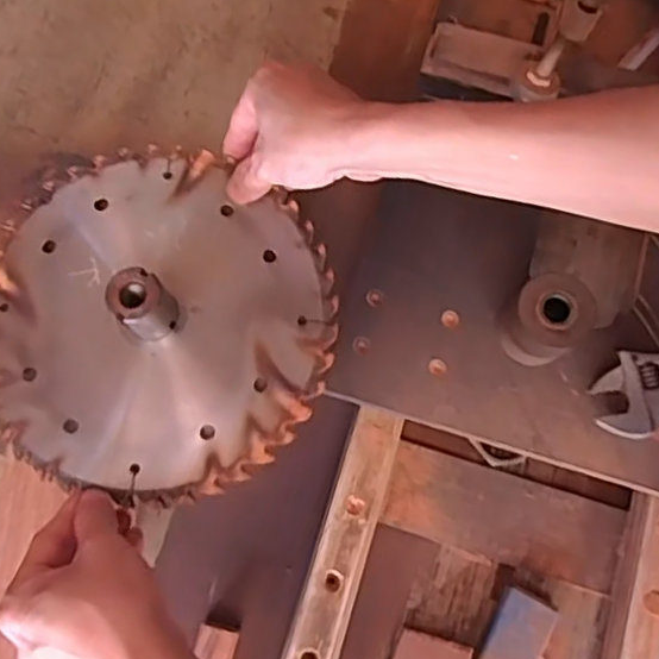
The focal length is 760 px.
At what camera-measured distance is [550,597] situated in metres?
0.544

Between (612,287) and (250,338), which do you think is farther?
(612,287)

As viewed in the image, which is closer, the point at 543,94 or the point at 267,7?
the point at 543,94

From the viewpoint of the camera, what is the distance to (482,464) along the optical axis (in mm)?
561

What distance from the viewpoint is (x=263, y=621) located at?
54.2 centimetres

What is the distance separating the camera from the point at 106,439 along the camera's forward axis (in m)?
0.489

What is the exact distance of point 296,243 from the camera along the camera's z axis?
1.679 feet

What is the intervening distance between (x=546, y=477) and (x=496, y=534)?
2.17 inches

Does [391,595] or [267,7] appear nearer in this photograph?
[391,595]

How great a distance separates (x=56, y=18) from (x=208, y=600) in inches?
19.56

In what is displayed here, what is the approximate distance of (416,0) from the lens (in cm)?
63.9

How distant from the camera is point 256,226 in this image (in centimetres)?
51.8

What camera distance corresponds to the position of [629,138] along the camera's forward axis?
35.8cm

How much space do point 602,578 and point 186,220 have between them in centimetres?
38.3

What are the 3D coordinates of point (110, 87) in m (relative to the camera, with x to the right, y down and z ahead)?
(-0.185, -0.204, 0.624)

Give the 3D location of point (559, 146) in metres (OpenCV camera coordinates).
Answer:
(0.115, -0.092, 0.374)

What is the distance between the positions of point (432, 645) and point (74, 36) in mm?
561

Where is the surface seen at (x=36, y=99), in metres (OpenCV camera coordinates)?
(-0.248, -0.195, 0.626)

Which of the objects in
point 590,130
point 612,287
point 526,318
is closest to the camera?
point 590,130

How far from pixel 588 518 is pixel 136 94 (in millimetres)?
485

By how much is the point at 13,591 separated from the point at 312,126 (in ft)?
0.984

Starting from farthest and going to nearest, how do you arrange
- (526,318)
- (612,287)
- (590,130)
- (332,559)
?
1. (612,287)
2. (332,559)
3. (526,318)
4. (590,130)

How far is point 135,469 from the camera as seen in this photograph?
1.594ft
